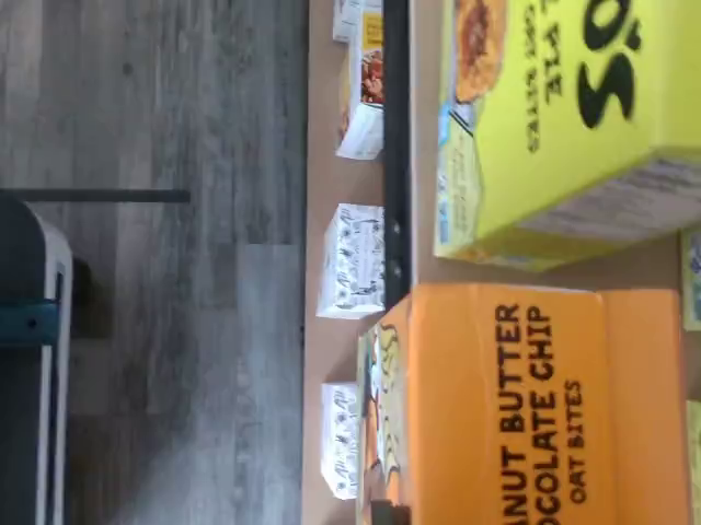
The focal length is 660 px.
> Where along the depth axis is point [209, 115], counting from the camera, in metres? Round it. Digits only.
1.02
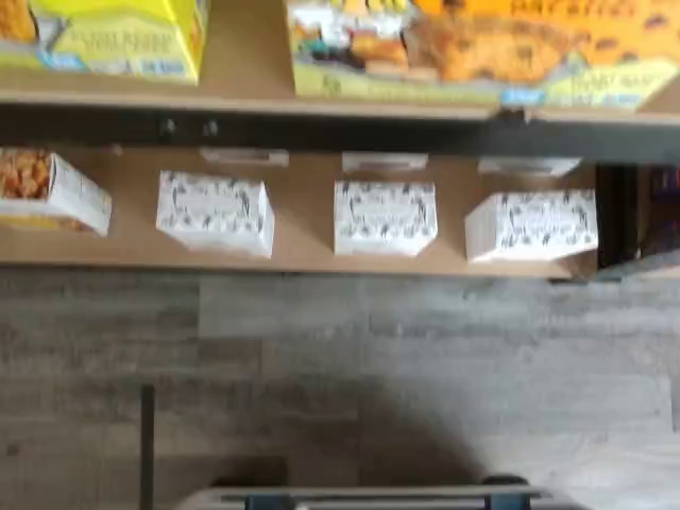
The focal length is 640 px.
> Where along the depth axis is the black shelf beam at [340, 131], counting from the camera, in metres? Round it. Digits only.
0.32
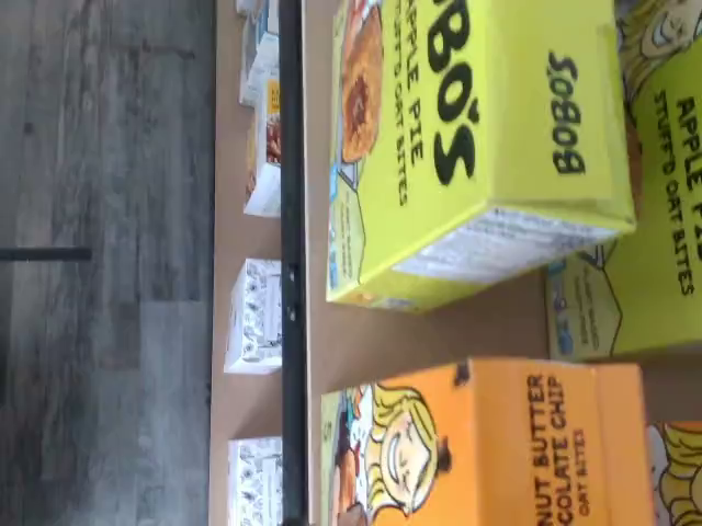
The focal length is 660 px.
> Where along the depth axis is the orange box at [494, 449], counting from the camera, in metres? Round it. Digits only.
0.16
